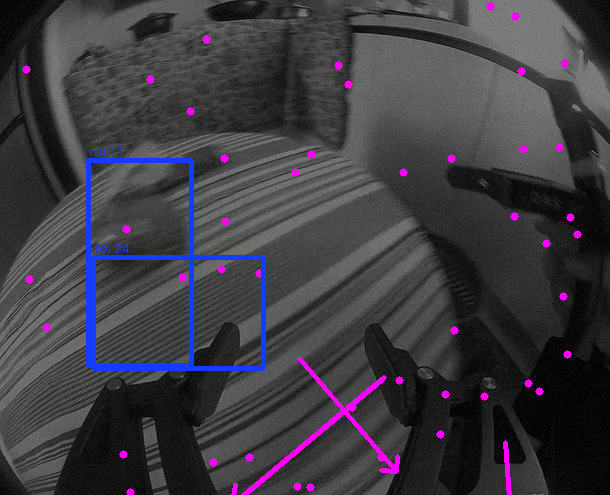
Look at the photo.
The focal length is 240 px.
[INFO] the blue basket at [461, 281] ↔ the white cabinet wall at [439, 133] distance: 42.3 cm
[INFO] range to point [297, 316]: 15.7 cm
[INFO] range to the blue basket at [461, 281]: 49.0 cm
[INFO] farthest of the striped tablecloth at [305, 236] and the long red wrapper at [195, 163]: the long red wrapper
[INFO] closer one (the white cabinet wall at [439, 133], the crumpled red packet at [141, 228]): the crumpled red packet
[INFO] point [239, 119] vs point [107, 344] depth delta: 73.8 cm
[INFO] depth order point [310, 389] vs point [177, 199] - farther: point [177, 199]
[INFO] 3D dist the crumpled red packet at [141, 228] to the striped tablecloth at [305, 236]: 14.2 cm
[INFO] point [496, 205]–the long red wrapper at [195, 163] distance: 70.2 cm
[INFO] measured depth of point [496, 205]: 46.0 cm
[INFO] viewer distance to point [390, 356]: 8.1 cm
